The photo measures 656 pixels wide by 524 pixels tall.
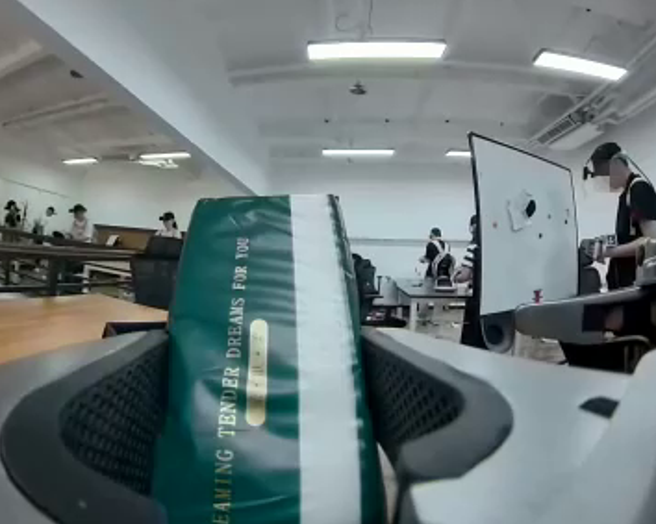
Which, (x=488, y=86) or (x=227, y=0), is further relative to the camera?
(x=488, y=86)

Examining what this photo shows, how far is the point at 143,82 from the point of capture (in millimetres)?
1520

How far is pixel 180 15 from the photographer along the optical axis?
1.772m

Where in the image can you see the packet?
[269, 411]

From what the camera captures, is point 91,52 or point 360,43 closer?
point 91,52

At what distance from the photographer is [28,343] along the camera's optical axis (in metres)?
0.535

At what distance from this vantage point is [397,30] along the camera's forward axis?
2675 mm

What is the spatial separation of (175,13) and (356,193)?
4.919 metres

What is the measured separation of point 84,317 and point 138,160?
546.3cm

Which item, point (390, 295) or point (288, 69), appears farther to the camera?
point (390, 295)

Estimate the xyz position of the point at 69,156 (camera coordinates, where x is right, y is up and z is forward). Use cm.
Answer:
(-588.9, 220.7, 437.6)

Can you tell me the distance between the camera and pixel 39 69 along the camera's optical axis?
223.4cm

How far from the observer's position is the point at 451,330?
176.56 inches

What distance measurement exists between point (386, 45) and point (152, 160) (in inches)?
201.39

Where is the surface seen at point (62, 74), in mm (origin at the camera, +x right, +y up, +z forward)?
(-4205, 2879, 2524)

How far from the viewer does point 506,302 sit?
1.453m

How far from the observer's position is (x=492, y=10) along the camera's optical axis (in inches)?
90.20

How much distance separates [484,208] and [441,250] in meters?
3.792
